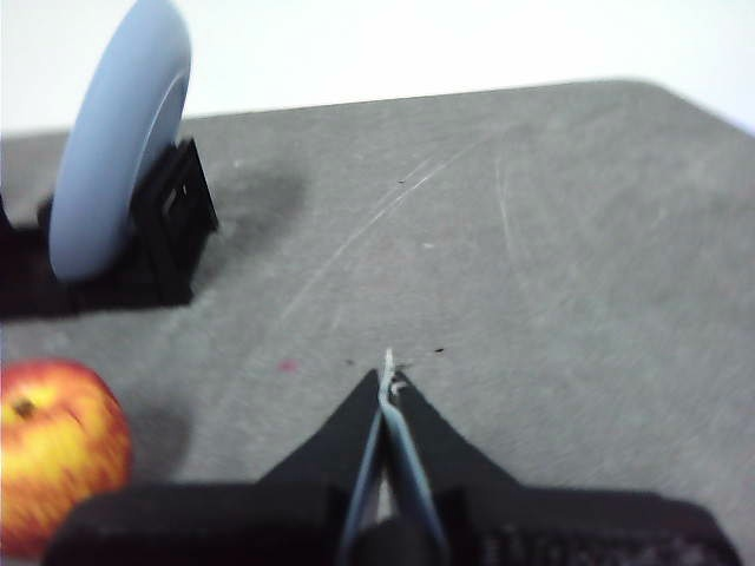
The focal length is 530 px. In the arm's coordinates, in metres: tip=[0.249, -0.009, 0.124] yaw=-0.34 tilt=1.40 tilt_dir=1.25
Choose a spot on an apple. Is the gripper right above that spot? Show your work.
Apple: pixel (66, 439)
Spot straight below the gripper: below the image
Offset right in the image ≈ -0.129 m
Offset up in the image ≈ 0.043 m
Image right, in the arm's axes = (cos(yaw), sin(yaw)) = (cos(-0.34), sin(-0.34)) = (0.943, -0.333)
Image up, in the arm's axes = (-sin(yaw), cos(yaw)) = (0.333, 0.943)
Move = offset right * image right + offset up * image up = -0.129 * (0.943, -0.333) + 0.043 * (0.333, 0.943) = (-0.107, 0.084) m
New position = tip + move = (0.249, -0.009) + (-0.107, 0.084) = (0.142, 0.075) m
Distance to move = sqrt((-0.107)^2 + 0.084^2) = 0.136 m
Lined up (within 0.02 m)? 0.136 >= 0.02, so no
